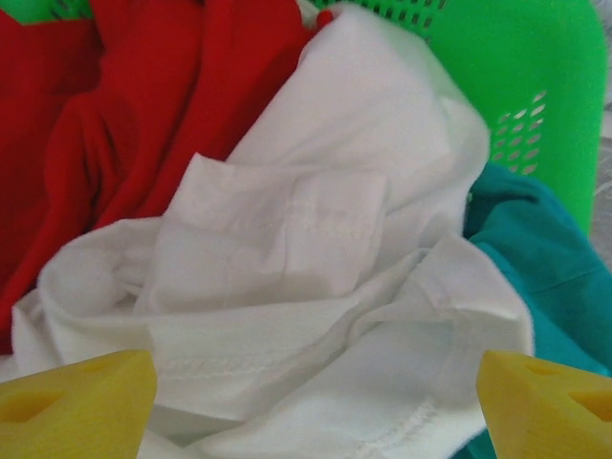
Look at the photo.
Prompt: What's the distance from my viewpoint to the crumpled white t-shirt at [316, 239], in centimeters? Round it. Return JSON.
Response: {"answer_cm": 12}

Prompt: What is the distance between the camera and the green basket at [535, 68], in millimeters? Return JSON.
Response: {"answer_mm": 170}

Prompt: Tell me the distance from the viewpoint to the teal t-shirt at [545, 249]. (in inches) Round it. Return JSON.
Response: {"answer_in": 5}

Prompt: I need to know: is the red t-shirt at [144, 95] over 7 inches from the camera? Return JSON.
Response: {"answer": false}

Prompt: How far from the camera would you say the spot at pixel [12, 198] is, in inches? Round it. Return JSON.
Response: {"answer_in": 6}

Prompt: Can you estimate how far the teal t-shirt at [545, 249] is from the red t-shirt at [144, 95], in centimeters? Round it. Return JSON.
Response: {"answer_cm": 15}

